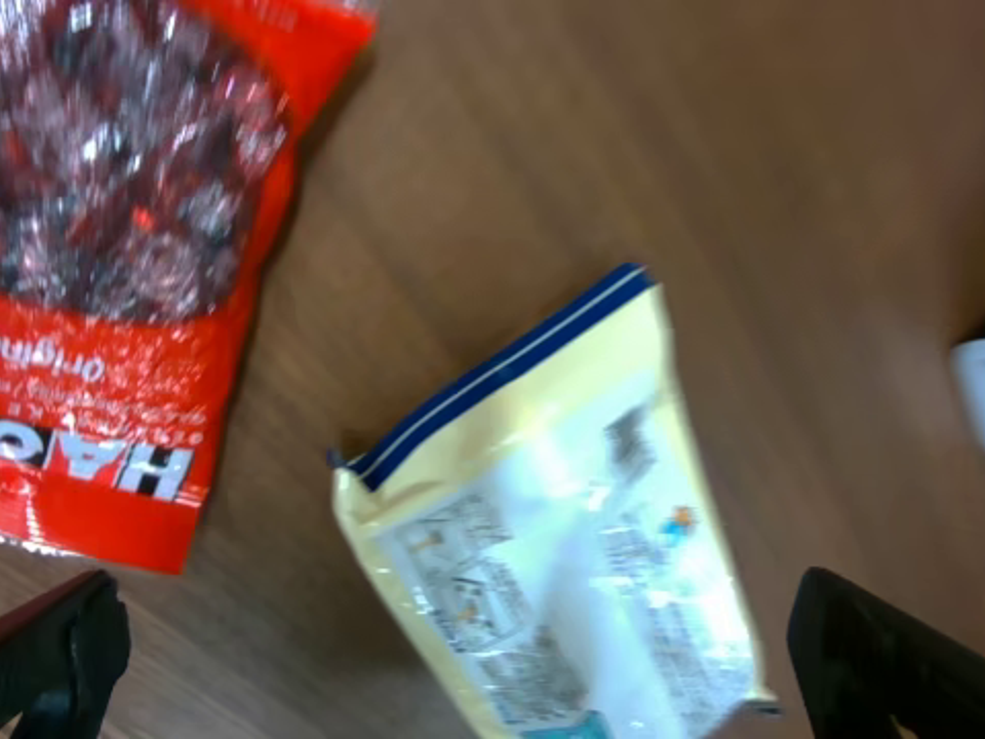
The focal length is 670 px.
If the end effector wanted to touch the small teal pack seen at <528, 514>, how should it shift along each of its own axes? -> Right 2.3 cm; down 6.6 cm; forward 10.5 cm.
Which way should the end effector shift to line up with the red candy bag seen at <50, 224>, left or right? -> Left.
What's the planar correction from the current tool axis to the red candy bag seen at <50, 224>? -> Left 9.3 cm; up 3.6 cm.
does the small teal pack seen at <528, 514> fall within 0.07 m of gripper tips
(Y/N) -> N.
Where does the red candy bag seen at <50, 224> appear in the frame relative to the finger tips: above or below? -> Above.
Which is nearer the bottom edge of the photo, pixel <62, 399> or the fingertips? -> The fingertips.
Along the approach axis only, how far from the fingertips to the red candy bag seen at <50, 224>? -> 8.0 cm.
